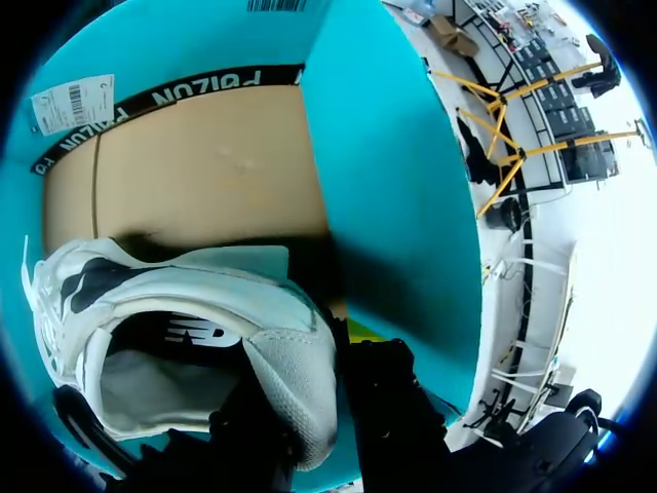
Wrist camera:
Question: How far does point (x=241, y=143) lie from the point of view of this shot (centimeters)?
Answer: about 17.9 centimeters

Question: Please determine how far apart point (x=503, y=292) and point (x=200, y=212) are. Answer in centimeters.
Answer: about 238.4 centimeters

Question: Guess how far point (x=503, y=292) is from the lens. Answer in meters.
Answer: about 1.606 meters

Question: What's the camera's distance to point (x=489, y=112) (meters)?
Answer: about 1.431 meters

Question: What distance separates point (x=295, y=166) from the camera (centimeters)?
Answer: about 19.5 centimeters

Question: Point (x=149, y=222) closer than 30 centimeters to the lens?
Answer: yes

